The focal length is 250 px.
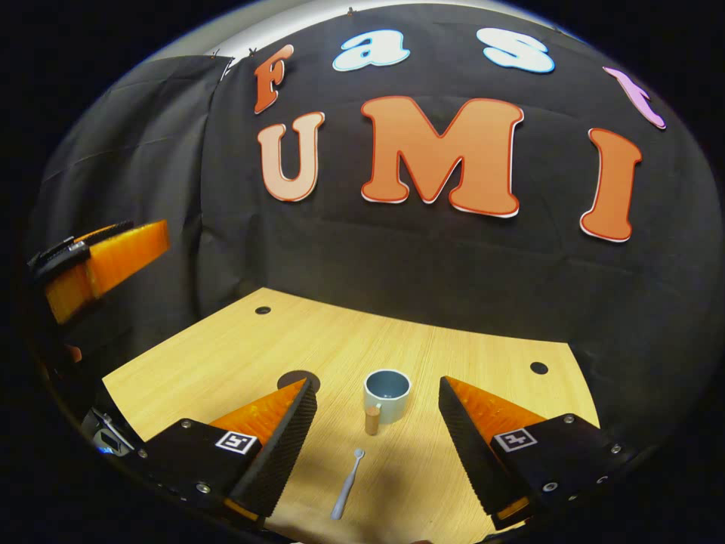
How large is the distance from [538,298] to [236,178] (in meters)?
1.156

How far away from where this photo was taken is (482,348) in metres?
0.581

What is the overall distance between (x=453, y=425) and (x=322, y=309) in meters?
0.743

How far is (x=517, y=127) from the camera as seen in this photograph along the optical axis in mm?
378

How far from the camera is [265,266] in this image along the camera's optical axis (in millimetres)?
953

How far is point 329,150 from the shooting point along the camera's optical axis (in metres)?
0.624

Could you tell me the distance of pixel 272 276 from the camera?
3.141ft

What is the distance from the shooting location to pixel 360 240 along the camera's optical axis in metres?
0.699

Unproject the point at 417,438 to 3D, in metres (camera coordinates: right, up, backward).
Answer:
(0.098, -0.353, -0.341)

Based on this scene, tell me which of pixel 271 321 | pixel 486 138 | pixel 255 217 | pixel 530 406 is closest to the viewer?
pixel 530 406

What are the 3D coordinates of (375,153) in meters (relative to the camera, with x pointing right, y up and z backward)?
(0.031, 0.357, -0.568)

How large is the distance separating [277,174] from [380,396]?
0.816 metres

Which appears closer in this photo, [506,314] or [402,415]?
[402,415]

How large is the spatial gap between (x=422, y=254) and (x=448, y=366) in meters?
0.338

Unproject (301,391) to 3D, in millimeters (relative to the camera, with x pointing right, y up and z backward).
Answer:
(-39, -84, -131)

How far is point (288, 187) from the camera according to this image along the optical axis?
74.4cm

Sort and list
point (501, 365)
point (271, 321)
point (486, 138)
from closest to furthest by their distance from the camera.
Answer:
point (486, 138) → point (501, 365) → point (271, 321)

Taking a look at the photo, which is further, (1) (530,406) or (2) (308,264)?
(2) (308,264)

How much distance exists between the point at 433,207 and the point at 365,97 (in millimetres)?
415

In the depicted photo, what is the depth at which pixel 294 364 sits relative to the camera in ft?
1.821

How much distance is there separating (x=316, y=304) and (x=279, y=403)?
29.85 inches

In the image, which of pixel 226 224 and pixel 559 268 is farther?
pixel 226 224

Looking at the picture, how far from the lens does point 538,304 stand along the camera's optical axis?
0.527m
